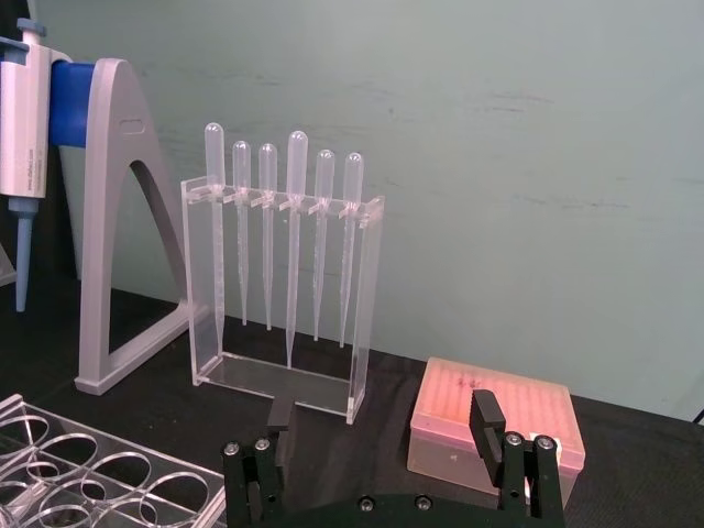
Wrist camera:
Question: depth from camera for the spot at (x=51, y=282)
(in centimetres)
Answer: 59.0 centimetres from the camera.

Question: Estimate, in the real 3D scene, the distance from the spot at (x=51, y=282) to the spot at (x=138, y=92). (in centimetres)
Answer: roughly 36.0 centimetres

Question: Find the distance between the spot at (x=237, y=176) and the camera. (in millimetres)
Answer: It's 353 millimetres away.

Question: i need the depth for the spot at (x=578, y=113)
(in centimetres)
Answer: I'd estimate 58.7 centimetres.

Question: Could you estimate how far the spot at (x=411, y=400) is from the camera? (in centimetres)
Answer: Depth: 39.6 centimetres.

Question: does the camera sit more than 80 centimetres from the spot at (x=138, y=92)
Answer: No

